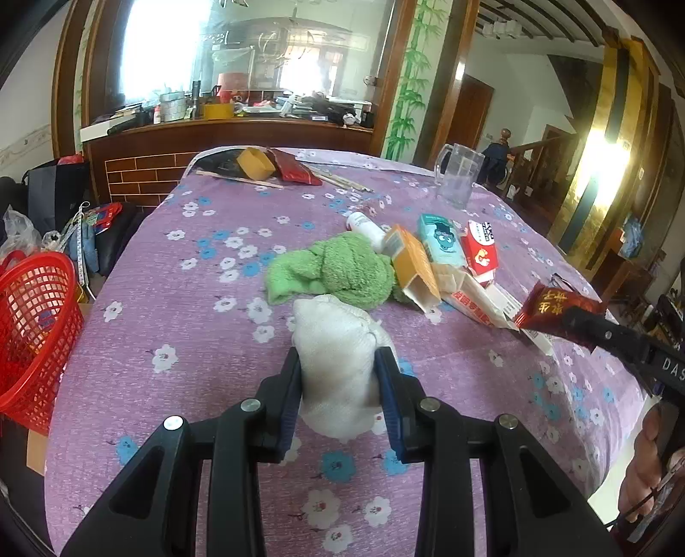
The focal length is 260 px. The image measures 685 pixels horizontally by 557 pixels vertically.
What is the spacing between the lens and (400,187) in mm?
586

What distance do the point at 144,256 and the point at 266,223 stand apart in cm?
17.2

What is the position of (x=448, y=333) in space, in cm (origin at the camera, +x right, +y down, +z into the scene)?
(10.9, 4.8, 24.8)

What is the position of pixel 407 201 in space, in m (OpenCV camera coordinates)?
(0.140, -0.178, 0.521)

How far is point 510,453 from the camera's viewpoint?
0.166 ft

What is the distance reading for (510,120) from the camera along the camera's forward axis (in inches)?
137.06

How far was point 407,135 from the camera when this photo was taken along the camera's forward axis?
0.98m

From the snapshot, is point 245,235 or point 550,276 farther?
point 550,276

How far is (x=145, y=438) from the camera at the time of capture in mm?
117

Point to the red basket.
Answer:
(32,330)

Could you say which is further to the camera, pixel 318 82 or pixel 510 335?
pixel 318 82

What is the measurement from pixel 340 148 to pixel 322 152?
8.44 inches

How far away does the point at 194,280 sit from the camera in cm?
23.9

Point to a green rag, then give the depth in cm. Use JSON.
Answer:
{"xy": [334, 270], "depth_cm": 22.1}

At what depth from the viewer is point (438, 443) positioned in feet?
0.20

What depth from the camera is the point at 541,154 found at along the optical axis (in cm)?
233.9

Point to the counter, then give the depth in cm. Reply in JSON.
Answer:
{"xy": [206, 309], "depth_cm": 21.6}

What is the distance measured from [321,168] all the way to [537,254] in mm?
557

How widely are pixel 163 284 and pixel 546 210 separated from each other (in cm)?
346.5

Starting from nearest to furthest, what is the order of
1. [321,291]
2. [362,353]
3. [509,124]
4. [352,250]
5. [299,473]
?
1. [362,353]
2. [299,473]
3. [352,250]
4. [321,291]
5. [509,124]
